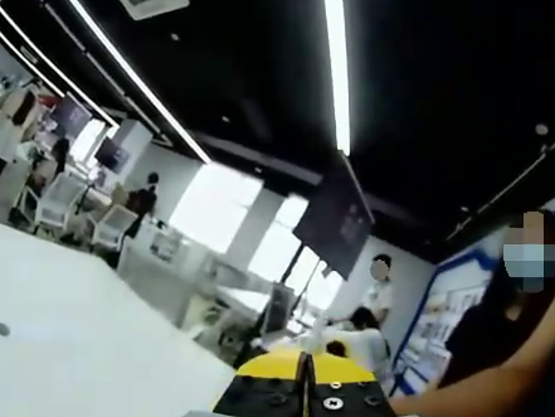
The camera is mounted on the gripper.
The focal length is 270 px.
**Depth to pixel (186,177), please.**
5.70 meters or so.

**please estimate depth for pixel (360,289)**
Estimated at 4.33 meters.

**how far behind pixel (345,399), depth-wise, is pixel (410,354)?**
It's 2.90 meters deeper.

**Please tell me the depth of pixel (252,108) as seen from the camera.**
Maybe 3.39 meters.

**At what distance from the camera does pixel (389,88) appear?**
2.03 meters or so.

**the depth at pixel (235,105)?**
Approximately 3.45 meters.

